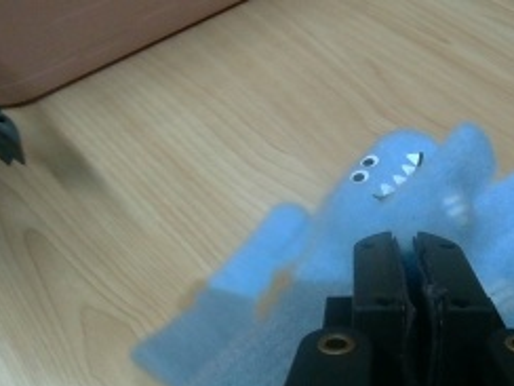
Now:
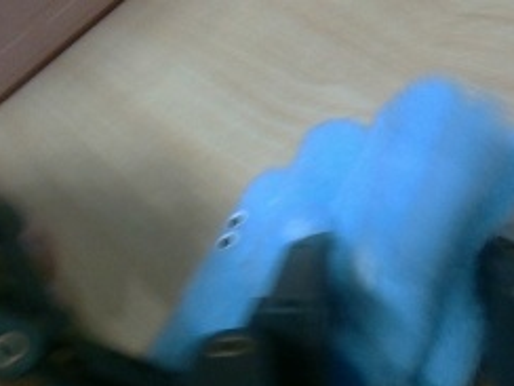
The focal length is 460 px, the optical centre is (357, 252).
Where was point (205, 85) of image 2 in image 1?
[204, 133]
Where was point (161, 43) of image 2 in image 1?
[171, 92]
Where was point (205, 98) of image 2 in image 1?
[203, 141]
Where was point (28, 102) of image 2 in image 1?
[57, 108]
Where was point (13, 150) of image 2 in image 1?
[45, 143]
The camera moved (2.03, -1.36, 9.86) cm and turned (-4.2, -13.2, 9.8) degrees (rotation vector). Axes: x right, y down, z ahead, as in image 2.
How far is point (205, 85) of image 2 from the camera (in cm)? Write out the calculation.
Same point in image 1: (204, 133)
Lens distortion: small
With the camera's turn undone = (204, 133) rotated by (4.2, 13.2, -9.8) degrees = (293, 122)
Disparity in x = 293 - 205 = 88 px
Pixels from centre = 293 - 357 = -64 px
Depth = (focal length · move right - pixels from centre · move ahead) / disparity = (460 · 2.03 - (-64) · 9.86) / 88 = (933.8 - (-631.04)) / 88 = 1564.84 / 88 = 17.8 cm
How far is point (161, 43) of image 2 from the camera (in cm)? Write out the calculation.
Same point in image 1: (171, 92)
Lens distortion: small
With the camera's turn undone = (171, 92) rotated by (4.2, 13.2, -9.8) degrees = (257, 90)
Disparity in x = 257 - 161 = 96 px
Pixels from centre = 257 - 357 = -100 px
Depth = (focal length · move right - pixels from centre · move ahead) / disparity = (460 · 2.03 - (-100) · 9.86) / 96 = (933.8 - (-986)) / 96 = 1919.8 / 96 = 20.0 cm
